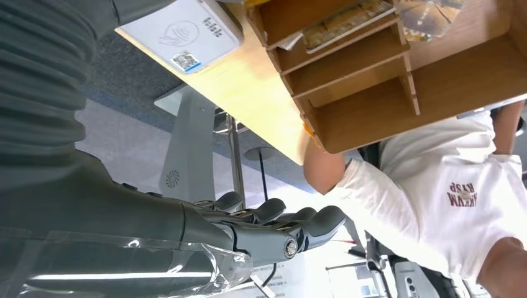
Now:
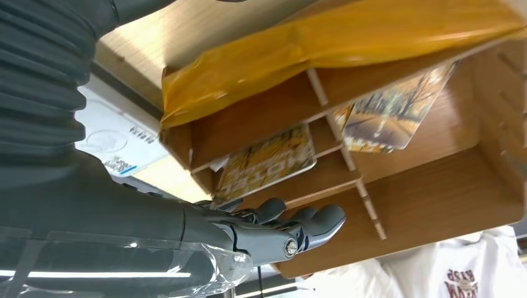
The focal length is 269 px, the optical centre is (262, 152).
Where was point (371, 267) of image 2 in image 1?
[383, 181]
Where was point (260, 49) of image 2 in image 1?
out of view
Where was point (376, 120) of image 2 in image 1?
[421, 7]
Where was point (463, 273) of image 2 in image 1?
[464, 186]
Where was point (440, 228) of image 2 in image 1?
[466, 102]
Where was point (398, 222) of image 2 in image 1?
[429, 101]
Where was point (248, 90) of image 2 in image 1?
out of view
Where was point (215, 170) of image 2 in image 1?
[286, 48]
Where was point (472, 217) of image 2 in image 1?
[495, 91]
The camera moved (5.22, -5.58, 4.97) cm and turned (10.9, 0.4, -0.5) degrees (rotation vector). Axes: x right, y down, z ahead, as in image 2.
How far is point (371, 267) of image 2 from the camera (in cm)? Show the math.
In image 1: (383, 181)
Lens distortion: small
Corrected for the turn = (383, 181) rotated by (-10.9, -0.4, 0.5) degrees = (385, 235)
Parallax in y = 235 - 267 = -32 px
Pixels from centre = 235 - 152 = 83 px
Depth = (focal length × move down - pixels from centre × move ahead) / parallax = (269 × (-5.58) - 83 × 4.97) / (-32) = (-1501.02 - 412.51) / (-32) = -1913.53 / (-32) = 59.8 cm
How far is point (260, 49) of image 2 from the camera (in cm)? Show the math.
In image 1: out of view, so can't triangulate
Estimated depth ≈ 15.7 cm
